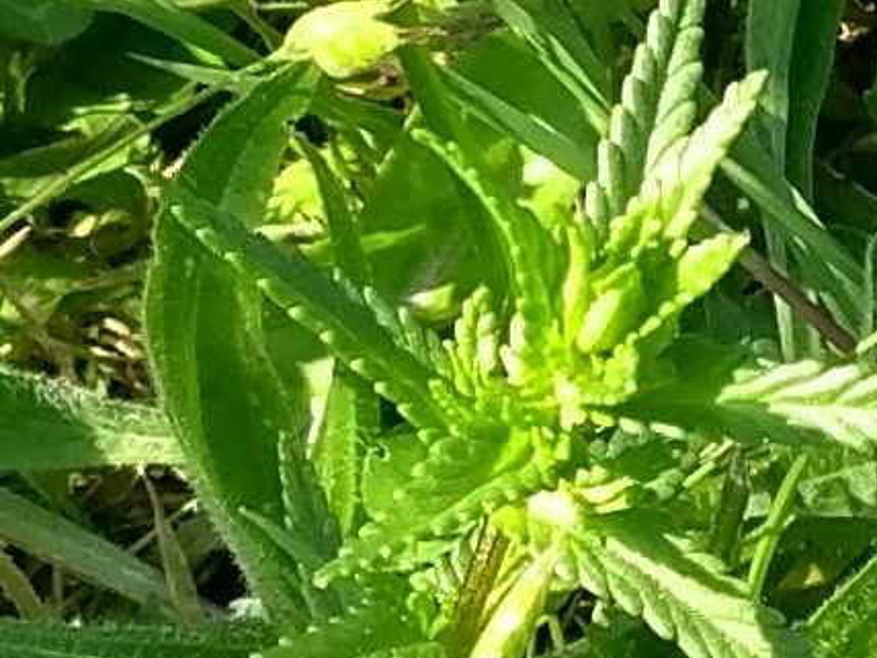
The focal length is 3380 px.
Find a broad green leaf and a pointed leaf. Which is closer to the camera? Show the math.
Broad green leaf: at (228, 337), depth ≈ 37.6 cm
Pointed leaf: at (810, 404), depth ≈ 30.3 cm
Depths: 30.3 < 37.6
Answer: pointed leaf
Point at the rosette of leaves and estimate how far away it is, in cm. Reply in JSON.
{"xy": [570, 417], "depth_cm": 31.0}
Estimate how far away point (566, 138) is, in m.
0.407
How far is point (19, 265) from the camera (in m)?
0.438
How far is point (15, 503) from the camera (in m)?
0.409
